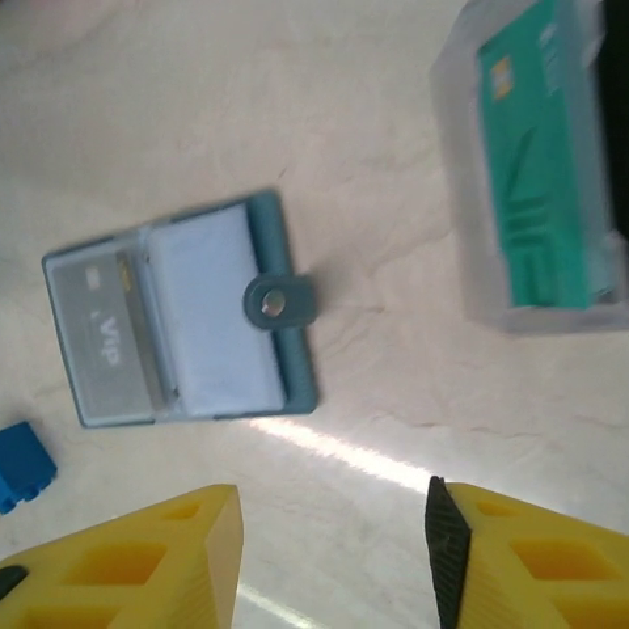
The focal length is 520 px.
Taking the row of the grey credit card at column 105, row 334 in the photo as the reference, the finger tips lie below it.
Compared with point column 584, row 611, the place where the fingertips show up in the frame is higher.
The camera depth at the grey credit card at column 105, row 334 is 10.8 in.
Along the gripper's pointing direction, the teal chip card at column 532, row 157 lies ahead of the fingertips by 3.8 in.
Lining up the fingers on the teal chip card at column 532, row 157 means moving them 2.4 in to the right and 1.8 in up.
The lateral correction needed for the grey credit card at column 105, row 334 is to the left.
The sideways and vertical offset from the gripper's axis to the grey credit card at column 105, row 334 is 4.8 in to the left and 2.3 in down.
